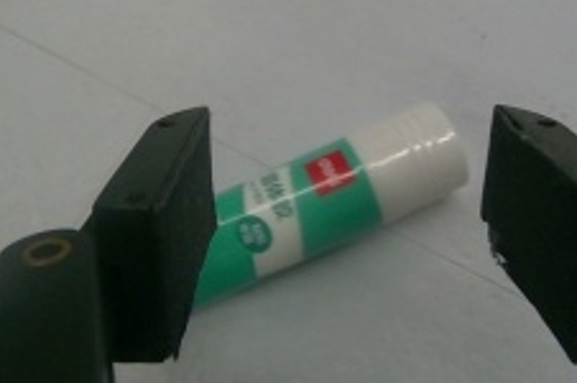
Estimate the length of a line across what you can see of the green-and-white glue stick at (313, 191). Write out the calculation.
Physical size ≈ 2.5 cm
Edge pixels: (298, 157), (338, 245)
Size in the image = √((338 - 298)² + (245 - 157)²) = 97 px
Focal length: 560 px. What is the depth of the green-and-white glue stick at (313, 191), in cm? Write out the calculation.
Depth = focal length · physical size / size in the image = 560 · 2.5 / 97 = 14.4 cm
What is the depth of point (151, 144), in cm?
8.7
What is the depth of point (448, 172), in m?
0.145
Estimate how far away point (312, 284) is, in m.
0.155
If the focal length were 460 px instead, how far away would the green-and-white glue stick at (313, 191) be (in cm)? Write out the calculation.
Depth = focal length · physical size / size in the image = 460 · 2.5 / 97 = 11.9 cm
